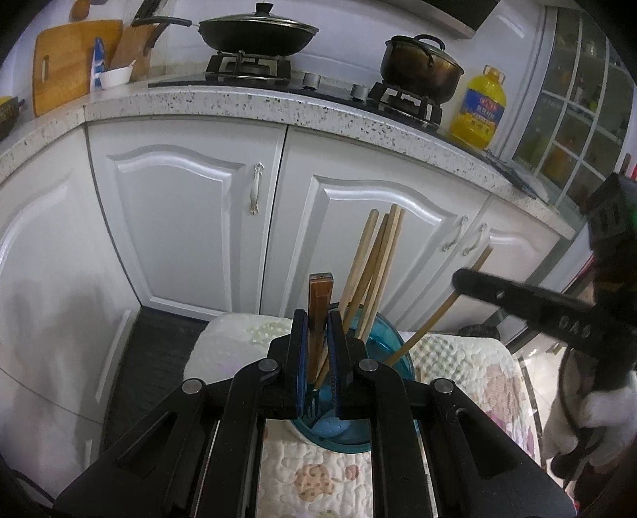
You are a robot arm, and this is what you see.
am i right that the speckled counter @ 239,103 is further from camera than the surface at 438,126 no
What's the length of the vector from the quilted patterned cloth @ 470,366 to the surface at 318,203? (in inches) around 16.4 in
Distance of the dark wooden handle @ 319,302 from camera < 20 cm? yes
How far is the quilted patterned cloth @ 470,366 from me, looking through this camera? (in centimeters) around 34.2 cm
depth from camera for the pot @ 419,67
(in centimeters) around 41.5 cm
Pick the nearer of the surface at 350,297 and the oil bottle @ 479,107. the surface at 350,297
